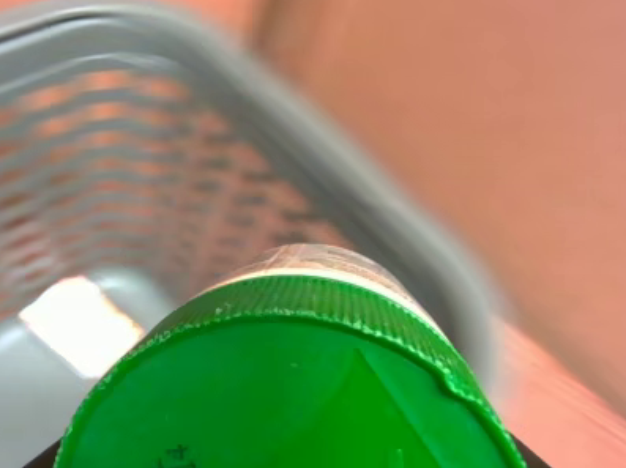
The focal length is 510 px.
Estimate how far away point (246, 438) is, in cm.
6.6
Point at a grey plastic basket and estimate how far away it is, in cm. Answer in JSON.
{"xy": [60, 142], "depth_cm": 32.7}
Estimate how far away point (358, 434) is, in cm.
6.5
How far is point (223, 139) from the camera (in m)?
0.312
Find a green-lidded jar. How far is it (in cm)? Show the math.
Position in the image: (286, 437)
Edge pixels: (84, 403), (486, 403)
Size in pixels = 486 - 84 = 402 px
True size: about 5.1 cm
Distance from the camera = focal length * true size / size in pixels = 510 * 5.1 / 402 = 6.5 cm
